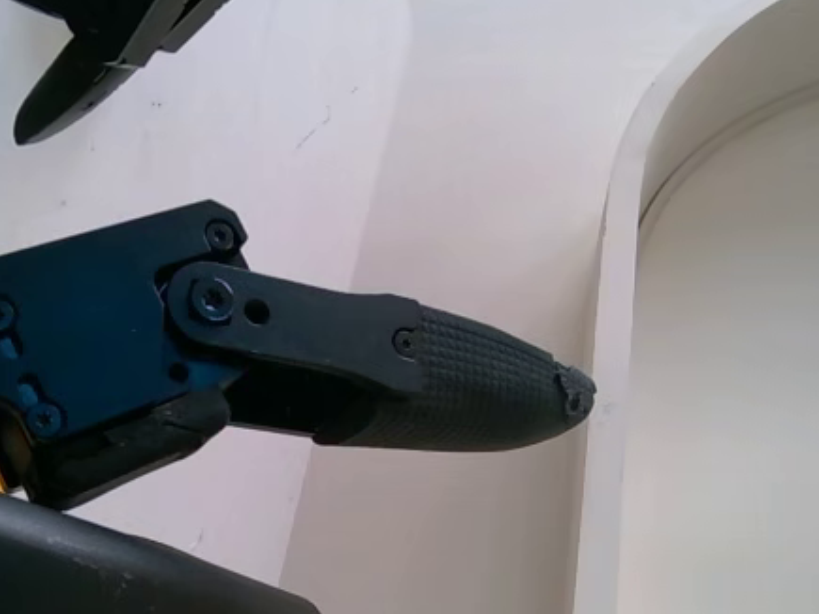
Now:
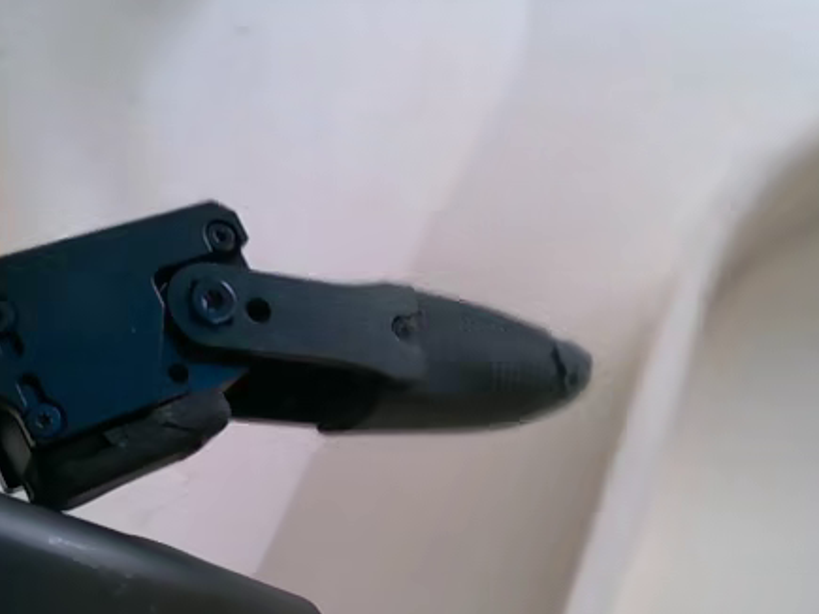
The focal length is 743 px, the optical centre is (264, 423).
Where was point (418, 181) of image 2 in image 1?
[358, 189]
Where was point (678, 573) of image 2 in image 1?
[678, 517]
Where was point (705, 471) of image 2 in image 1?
[683, 413]
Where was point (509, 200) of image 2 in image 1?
[444, 181]
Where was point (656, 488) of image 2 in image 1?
[640, 438]
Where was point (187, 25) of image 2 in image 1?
[117, 110]
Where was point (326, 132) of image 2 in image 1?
[265, 170]
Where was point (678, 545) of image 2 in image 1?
[673, 489]
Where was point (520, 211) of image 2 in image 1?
[458, 191]
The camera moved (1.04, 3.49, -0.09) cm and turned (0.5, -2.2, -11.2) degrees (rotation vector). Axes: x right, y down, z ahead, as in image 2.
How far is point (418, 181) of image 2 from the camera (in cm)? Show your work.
Match in image 1: (358, 189)
Lens distortion: small
With the camera's turn undone = (358, 189) rotated by (-0.5, 2.2, 11.2) degrees = (430, 220)
Shift in y = 220 − 181 = 39 px
Pixels from centre = 220 − 423 = -203 px
Depth = (focal length × move down − pixels from centre × move ahead) / shift = (743 × 3.49 − (-203) × (-0.09)) / 39 = (2593.07 − 18.27) / 39 = 2574.8 / 39 = 66.0 cm
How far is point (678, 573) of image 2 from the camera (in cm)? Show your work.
Match in image 1: (678, 517)
Lens distortion: small
With the camera's turn undone = (678, 517) rotated by (-0.5, 2.2, 11.2) degrees = (689, 609)
Shift in y = 609 − 573 = 36 px
Pixels from centre = 609 − 423 = 186 px
Depth = (focal length × move down − pixels from centre × move ahead) / shift = (743 × 3.49 − 186 × (-0.09)) / 36 = (2593.07 − (-16.74)) / 36 = 2609.81 / 36 = 72.5 cm
